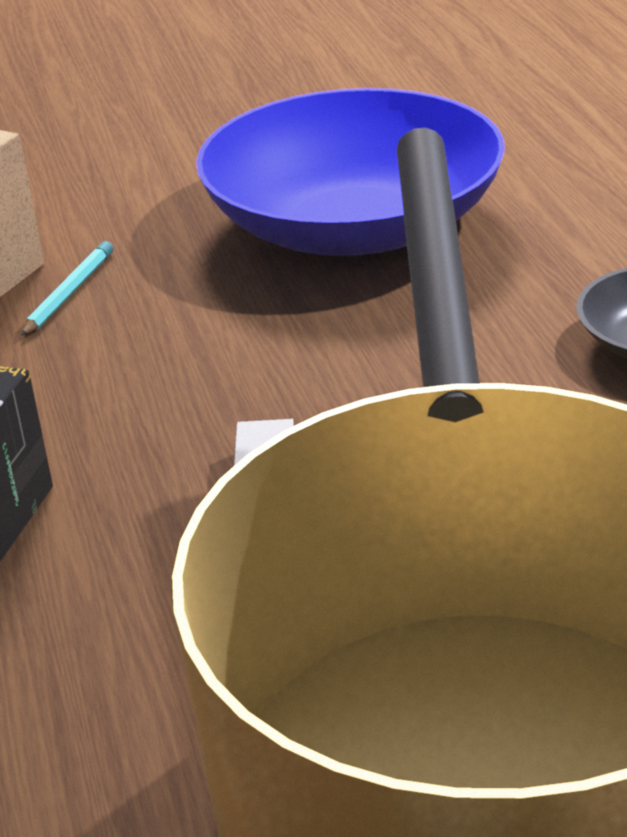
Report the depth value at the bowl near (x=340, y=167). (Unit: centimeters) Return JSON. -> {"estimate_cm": 97.5}
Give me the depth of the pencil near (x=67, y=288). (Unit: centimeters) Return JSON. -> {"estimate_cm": 87.5}
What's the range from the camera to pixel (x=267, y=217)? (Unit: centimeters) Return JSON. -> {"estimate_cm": 84.6}
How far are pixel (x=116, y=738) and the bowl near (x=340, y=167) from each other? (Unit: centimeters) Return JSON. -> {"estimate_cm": 48.5}
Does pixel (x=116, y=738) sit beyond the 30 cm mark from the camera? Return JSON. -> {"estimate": true}
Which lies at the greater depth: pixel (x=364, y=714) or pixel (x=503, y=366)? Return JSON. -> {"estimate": "pixel (x=503, y=366)"}
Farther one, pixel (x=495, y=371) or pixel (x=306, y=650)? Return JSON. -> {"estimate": "pixel (x=495, y=371)"}
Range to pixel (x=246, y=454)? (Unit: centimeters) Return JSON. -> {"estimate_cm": 71.3}
